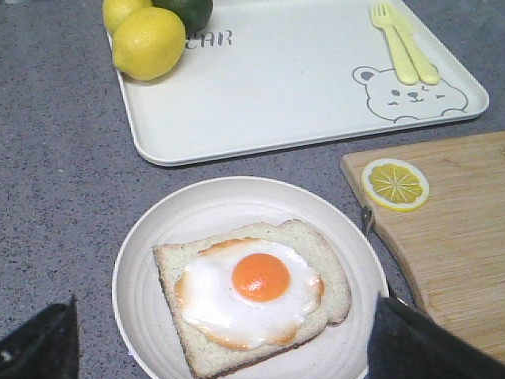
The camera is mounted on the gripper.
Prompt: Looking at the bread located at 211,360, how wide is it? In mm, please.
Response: About 133 millimeters across.

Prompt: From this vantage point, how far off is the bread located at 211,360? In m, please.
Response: 0.325 meters.

